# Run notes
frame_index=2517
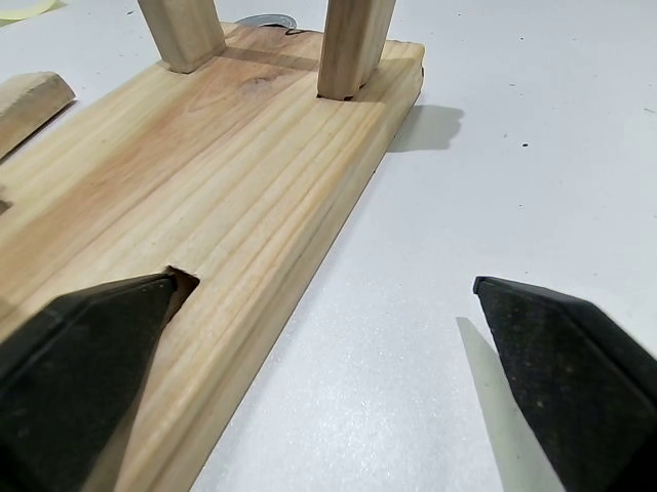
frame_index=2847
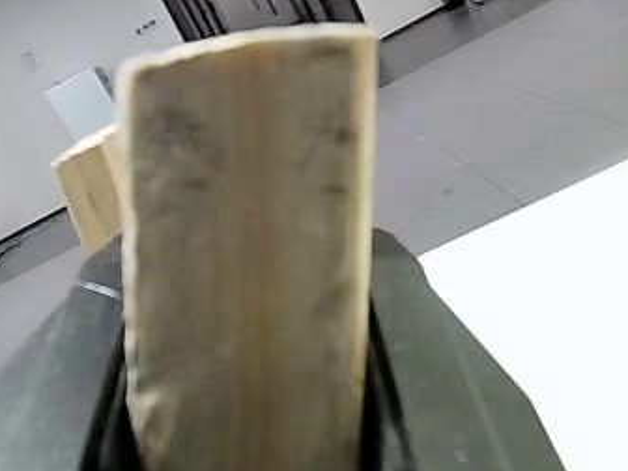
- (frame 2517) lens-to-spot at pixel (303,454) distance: 84 mm
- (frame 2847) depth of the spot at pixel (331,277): 61 mm
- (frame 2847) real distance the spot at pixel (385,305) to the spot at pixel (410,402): 13 mm
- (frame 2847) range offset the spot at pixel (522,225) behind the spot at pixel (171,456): 411 mm
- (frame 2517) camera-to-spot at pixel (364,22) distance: 121 mm
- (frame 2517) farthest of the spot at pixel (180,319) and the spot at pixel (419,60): the spot at pixel (419,60)
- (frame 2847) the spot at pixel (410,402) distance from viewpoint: 58 mm
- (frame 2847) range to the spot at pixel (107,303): 67 mm
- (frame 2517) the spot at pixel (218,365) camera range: 82 mm
